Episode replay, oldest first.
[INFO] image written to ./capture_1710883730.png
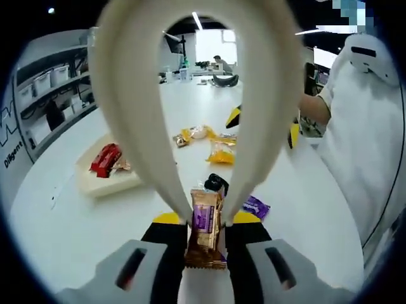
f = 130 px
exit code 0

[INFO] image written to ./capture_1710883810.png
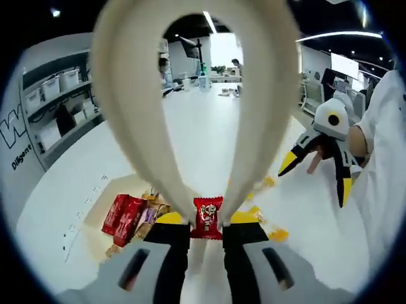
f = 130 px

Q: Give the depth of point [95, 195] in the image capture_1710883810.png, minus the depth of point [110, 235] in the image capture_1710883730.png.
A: 105 millimeters
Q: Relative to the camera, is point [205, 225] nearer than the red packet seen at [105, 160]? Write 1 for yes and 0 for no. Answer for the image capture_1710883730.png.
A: 1
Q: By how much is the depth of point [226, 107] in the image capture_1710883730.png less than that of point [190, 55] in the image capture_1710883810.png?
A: 1035 millimeters
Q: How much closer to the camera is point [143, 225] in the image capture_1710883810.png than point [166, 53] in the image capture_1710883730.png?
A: 2875 millimeters
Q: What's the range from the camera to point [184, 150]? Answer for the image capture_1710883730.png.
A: about 256 millimeters
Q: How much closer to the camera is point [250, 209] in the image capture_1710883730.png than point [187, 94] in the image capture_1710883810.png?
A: 859 millimeters
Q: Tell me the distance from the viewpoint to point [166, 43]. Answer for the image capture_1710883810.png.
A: about 3159 millimeters
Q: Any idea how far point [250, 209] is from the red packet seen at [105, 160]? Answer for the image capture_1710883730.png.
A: about 260 millimeters
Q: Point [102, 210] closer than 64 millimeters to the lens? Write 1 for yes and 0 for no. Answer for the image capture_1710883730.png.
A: 0
